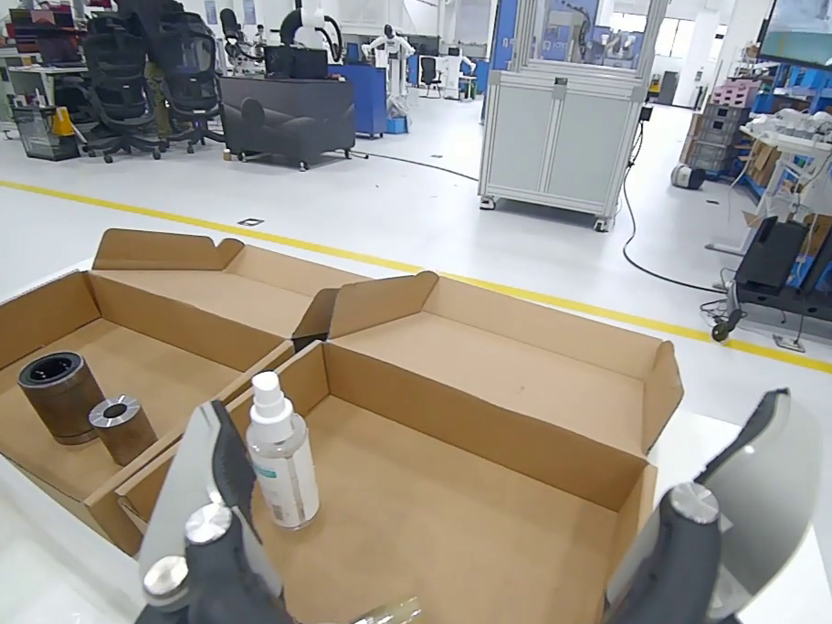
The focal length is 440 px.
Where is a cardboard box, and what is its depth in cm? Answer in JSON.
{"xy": [462, 502], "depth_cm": 37.0}
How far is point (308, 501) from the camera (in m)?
0.330
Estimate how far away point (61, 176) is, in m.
2.626
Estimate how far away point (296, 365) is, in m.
0.399
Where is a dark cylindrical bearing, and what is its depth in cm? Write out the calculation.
Location: (60, 388)
Edge pixels: (41, 357), (93, 438)
Apparent size = sqrt((93 - 41)^2 + (438 - 357)^2) = 96 px
Actual size ≈ 8.3 cm
Distance = focal length * actual size / apparent size = 440 * 8.3 / 96 = 38.0 cm
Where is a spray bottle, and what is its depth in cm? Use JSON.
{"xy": [276, 438], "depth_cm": 28.5}
